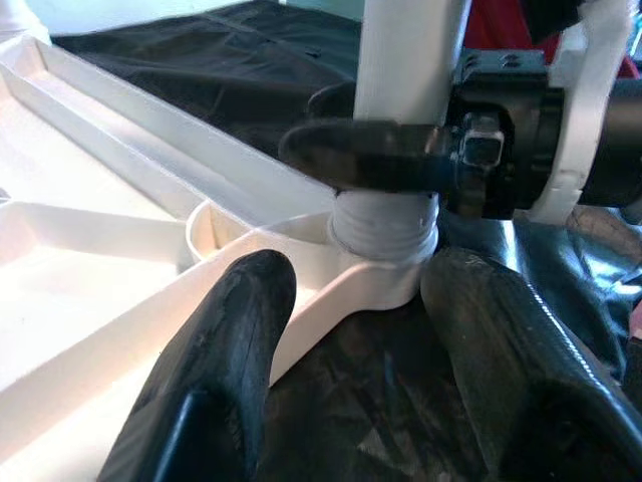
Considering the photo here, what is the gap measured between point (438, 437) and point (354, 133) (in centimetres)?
11.1

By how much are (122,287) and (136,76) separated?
256mm

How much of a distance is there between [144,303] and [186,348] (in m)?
0.102

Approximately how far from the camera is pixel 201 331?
65 mm

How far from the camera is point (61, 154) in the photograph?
26.1 cm

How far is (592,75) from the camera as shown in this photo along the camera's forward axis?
0.111m

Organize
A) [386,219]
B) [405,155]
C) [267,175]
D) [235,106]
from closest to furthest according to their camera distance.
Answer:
1. [405,155]
2. [386,219]
3. [267,175]
4. [235,106]

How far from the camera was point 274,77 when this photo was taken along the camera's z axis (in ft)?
1.269

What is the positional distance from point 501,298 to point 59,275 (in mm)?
190

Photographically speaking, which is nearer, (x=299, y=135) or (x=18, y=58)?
(x=299, y=135)

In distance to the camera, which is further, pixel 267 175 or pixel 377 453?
pixel 267 175

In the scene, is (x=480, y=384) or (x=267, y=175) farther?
(x=267, y=175)

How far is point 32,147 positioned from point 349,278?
0.782ft

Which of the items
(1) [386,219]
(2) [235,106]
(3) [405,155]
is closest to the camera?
(3) [405,155]

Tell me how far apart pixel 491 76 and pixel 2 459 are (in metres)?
0.189

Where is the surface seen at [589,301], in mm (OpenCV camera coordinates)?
(128, 29, 197)

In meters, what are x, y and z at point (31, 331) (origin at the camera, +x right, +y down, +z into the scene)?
(-0.116, 0.036, 0.159)

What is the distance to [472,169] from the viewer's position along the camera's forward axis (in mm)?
125

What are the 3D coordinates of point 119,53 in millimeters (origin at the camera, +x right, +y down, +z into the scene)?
(-212, -193, 416)

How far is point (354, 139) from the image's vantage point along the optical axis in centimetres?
13.2

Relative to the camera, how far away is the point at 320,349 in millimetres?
172

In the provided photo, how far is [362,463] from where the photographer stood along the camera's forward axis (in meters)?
0.139

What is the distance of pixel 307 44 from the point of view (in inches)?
18.82
